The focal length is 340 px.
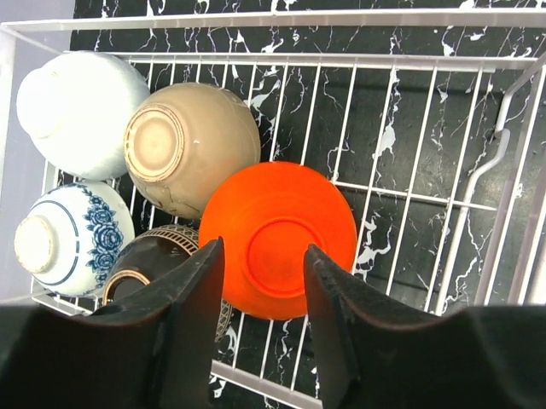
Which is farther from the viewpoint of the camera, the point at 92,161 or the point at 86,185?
the point at 86,185

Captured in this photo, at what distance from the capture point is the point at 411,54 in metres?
0.264

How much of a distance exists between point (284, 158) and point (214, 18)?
0.432 feet

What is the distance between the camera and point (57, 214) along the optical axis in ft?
0.921

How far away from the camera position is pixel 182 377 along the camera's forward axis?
7.5cm

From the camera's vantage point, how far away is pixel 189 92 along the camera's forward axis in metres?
0.234

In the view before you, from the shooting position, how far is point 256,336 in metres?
0.317

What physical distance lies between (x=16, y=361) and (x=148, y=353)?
26mm

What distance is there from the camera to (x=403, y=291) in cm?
26.8

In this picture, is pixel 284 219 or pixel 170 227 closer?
pixel 284 219

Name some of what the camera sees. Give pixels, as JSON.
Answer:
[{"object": "white wire dish rack", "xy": [256, 19]}]

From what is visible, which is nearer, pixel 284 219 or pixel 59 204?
pixel 284 219

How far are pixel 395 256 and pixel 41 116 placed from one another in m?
0.305

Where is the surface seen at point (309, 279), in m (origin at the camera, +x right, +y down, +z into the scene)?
(0.015, 0.025, 0.117)

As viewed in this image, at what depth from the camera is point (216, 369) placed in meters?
0.276

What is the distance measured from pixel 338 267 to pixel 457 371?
0.077m

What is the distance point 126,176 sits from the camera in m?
0.368

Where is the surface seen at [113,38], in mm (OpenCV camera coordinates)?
(-173, -190, 374)
